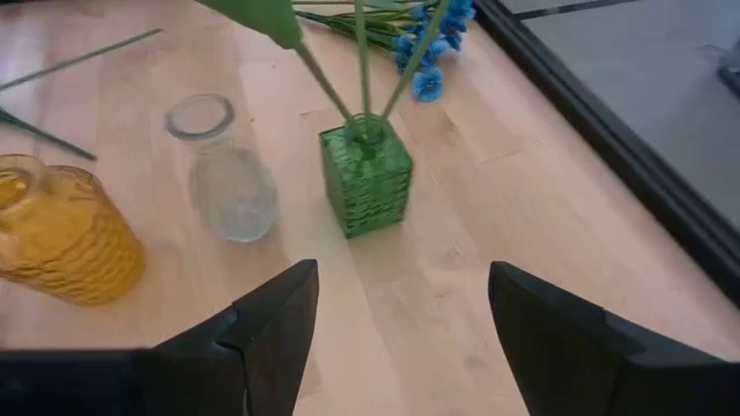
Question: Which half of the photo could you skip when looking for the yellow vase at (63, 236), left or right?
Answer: right

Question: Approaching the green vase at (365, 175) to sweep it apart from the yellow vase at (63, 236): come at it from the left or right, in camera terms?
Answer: left

